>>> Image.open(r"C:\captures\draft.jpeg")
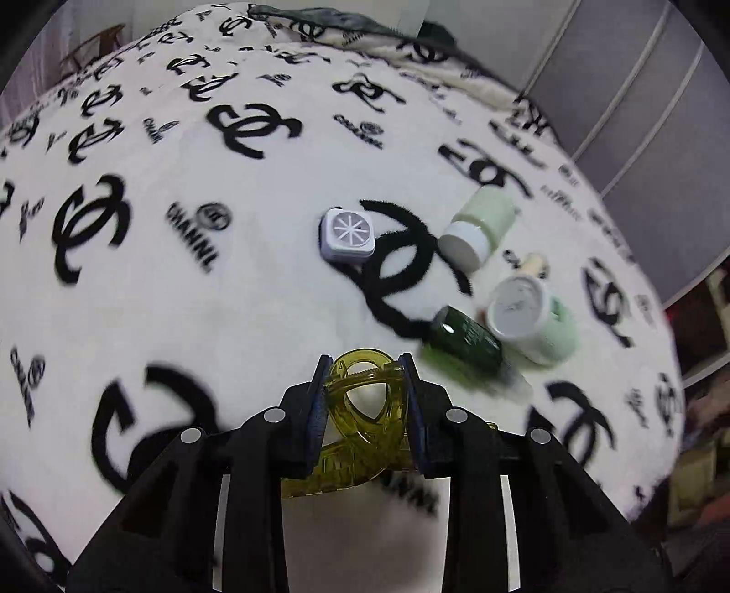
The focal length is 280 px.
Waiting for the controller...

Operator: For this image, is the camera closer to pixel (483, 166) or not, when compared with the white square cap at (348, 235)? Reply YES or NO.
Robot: NO
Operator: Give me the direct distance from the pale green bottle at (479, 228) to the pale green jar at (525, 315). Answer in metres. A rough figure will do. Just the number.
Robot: 0.07
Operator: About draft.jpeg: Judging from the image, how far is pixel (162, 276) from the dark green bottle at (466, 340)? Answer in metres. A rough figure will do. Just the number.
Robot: 0.19
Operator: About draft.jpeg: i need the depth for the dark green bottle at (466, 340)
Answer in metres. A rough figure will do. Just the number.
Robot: 0.15
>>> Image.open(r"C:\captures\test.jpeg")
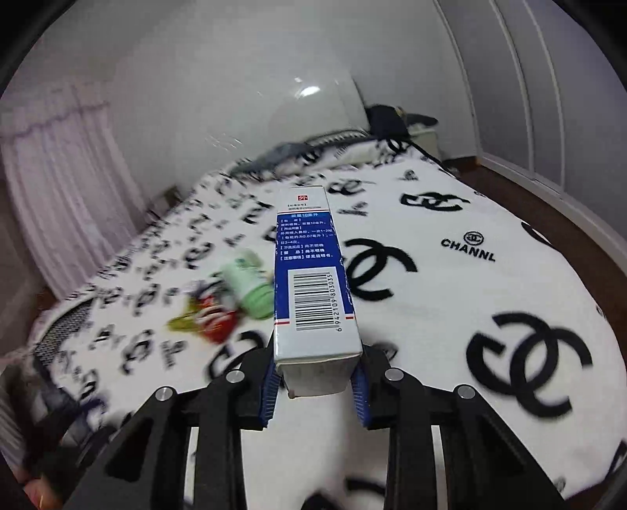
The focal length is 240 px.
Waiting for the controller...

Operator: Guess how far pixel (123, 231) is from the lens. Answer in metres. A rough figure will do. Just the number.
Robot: 1.69
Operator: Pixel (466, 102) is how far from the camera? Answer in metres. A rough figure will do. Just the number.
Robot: 1.51
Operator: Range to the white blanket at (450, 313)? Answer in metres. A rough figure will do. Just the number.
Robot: 0.19
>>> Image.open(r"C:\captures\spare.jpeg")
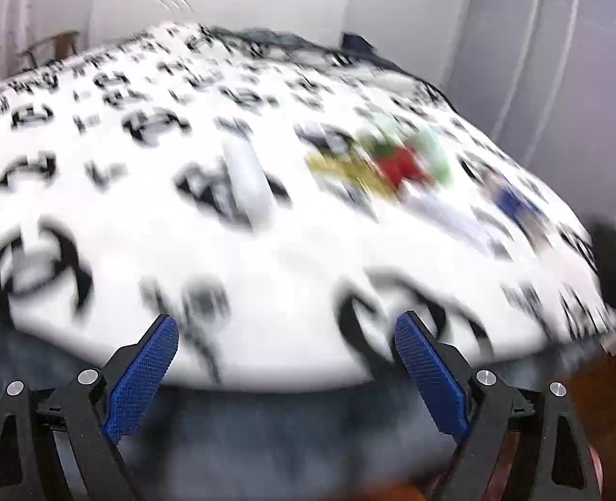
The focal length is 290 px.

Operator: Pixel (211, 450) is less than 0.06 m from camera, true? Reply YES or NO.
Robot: NO
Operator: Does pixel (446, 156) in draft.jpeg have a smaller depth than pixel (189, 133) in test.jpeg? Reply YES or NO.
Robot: YES
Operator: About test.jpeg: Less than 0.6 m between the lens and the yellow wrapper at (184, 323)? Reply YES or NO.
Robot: YES
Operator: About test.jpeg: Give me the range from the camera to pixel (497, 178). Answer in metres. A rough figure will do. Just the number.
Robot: 1.53
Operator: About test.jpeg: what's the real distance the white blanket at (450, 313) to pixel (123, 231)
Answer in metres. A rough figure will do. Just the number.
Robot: 2.46
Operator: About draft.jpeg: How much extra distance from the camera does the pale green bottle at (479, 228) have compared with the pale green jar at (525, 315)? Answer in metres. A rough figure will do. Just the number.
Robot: 0.03
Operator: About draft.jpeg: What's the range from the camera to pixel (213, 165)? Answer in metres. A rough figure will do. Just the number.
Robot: 0.19
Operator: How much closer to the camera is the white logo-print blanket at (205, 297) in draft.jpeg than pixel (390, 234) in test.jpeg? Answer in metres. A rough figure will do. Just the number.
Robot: 0.18
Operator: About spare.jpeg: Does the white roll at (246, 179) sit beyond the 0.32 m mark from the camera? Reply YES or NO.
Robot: NO
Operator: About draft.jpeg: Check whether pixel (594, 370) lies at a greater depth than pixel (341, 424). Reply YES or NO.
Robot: YES
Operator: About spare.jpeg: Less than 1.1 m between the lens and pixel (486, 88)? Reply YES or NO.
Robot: NO
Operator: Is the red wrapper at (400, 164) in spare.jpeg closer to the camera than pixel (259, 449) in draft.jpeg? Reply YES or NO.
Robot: NO
